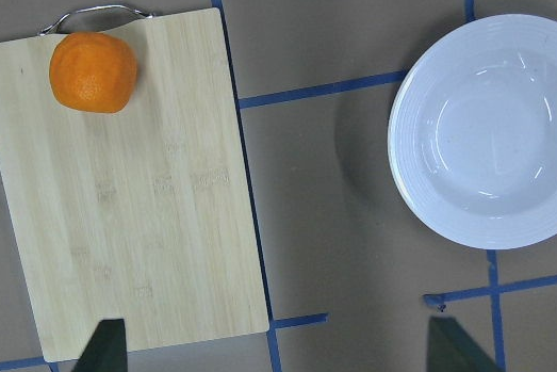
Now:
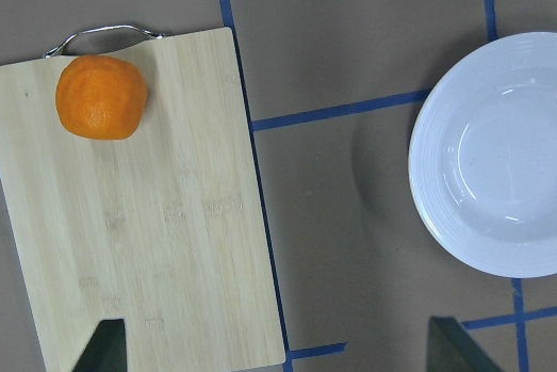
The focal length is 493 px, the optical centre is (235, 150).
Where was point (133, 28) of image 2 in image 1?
[125, 7]
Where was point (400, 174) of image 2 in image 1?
[381, 151]
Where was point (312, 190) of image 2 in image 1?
[296, 165]
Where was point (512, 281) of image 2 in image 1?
[487, 253]
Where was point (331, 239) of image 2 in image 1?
[314, 213]
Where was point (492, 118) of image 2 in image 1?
[469, 98]
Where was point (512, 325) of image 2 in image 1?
[488, 297]
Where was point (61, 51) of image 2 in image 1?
[55, 30]
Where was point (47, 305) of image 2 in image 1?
[41, 274]
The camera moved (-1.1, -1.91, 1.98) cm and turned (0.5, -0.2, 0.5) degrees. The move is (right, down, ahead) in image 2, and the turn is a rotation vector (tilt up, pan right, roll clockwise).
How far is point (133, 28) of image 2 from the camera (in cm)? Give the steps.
Match in image 1: (125, 7)
Lens distortion: small
Without the rotation = (125, 7) rotated by (-0.5, 0.2, -0.5) degrees = (126, 13)
Disparity in y = 13 − 28 = -15 px
Pixels from centre = 13 − 150 = -137 px
Depth = (focal length × move down − pixels from centre × move ahead) / disparity = (493 × (-1.91) − (-137) × 1.98) / (-15) = (-941.63 − (-271.26)) / (-15) = -670.37 / (-15) = 44.7 cm
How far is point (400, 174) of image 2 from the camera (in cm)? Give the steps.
Match in image 1: (381, 151)
Lens distortion: small
Without the rotation = (381, 151) rotated by (-0.5, 0.2, -0.5) degrees = (383, 154)
Disparity in y = 154 − 174 = -20 px
Pixels from centre = 154 − 150 = 4 px
Depth = (focal length × move down − pixels from centre × move ahead) / disparity = (493 × (-1.91) − 4 × 1.98) / (-20) = (-941.63 − 7.92) / (-20) = -949.55 / (-20) = 47.5 cm
